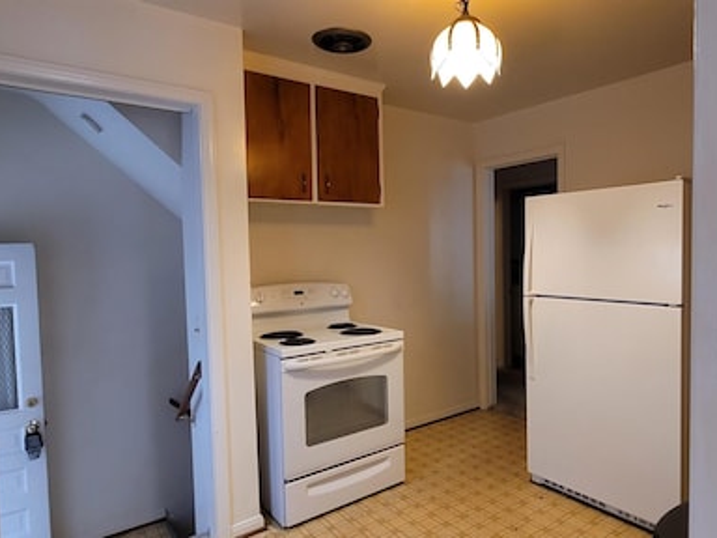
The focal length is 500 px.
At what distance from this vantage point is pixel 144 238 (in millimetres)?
3121

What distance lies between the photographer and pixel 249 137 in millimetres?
2475

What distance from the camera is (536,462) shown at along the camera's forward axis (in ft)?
8.44

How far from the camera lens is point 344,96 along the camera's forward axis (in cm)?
282

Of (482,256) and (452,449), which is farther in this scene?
(482,256)

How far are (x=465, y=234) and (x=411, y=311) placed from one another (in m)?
0.77

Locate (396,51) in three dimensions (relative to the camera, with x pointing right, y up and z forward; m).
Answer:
(0.20, 1.06, 2.43)

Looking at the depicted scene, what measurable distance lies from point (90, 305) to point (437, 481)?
2.17 metres

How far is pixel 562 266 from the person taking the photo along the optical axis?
2.33 m

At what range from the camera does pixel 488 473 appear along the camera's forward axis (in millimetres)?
2785

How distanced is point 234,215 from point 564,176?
6.97 feet

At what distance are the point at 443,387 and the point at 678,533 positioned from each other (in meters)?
2.74

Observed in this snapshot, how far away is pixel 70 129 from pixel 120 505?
215cm

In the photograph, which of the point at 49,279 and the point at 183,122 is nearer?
the point at 183,122

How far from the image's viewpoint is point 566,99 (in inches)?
123

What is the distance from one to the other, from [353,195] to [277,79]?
72cm

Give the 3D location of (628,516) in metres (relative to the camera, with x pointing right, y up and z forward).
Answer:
(1.25, -1.14, 2.17)

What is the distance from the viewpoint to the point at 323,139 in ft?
9.02

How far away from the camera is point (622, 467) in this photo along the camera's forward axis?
85.0 inches

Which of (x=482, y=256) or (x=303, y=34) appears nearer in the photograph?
(x=303, y=34)

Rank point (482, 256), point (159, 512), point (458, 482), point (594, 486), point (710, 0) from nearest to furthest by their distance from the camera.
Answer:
point (710, 0)
point (594, 486)
point (458, 482)
point (159, 512)
point (482, 256)

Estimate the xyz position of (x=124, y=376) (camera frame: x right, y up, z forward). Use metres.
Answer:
(-1.34, -0.63, 3.09)

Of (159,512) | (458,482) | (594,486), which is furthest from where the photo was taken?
(159,512)
